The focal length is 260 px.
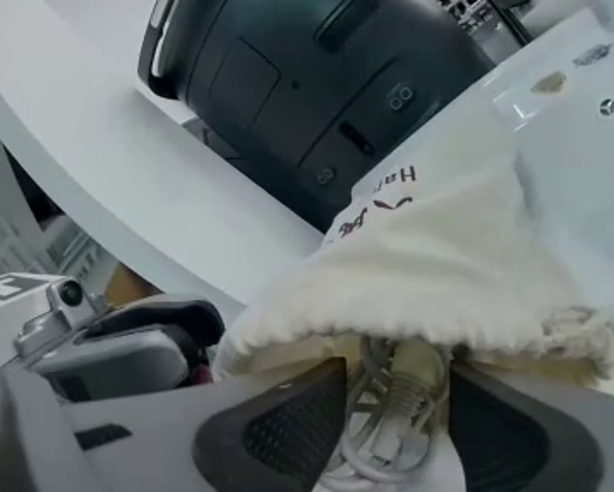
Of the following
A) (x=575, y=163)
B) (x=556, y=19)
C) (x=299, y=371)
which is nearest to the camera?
(x=299, y=371)

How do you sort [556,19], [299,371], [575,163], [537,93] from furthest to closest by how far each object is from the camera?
[556,19] → [537,93] → [575,163] → [299,371]

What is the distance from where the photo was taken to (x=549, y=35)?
15.0 cm

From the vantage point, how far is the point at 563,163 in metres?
0.152

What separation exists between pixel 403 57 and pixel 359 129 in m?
0.157

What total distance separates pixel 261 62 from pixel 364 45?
200 mm

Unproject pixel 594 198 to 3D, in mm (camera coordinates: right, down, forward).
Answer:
(254, -43, 136)

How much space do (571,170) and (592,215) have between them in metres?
0.048

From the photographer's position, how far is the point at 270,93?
1.600 ft

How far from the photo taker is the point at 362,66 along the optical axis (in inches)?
15.31

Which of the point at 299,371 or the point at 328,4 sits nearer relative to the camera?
the point at 299,371

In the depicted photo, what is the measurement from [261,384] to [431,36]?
51.0 cm

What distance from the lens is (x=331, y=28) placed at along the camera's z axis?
0.367 meters

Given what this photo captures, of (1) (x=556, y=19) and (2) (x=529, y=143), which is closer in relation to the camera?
(2) (x=529, y=143)

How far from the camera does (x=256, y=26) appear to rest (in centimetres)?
40.8

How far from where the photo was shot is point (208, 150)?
1.864 ft

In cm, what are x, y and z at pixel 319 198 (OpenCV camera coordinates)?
(2.8, -11.3, 61.9)

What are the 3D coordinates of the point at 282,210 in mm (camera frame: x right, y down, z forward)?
(-57, -80, 602)

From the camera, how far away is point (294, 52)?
16.39 inches

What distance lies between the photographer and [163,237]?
45.5cm

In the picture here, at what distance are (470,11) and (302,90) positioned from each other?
194.30 inches

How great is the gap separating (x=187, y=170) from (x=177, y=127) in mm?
115

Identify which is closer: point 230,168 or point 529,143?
point 529,143
